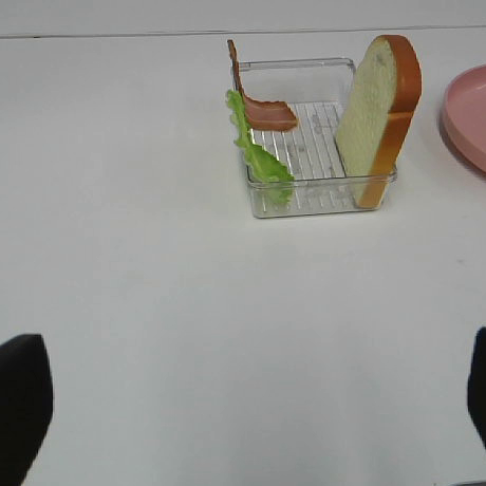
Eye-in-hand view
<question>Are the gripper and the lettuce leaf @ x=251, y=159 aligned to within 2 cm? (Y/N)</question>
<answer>N</answer>
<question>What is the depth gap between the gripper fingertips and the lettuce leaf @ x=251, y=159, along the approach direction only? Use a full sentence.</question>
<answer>The forward offset of the lettuce leaf @ x=251, y=159 from the gripper's fingertips along the gripper's axis is 364 mm.</answer>
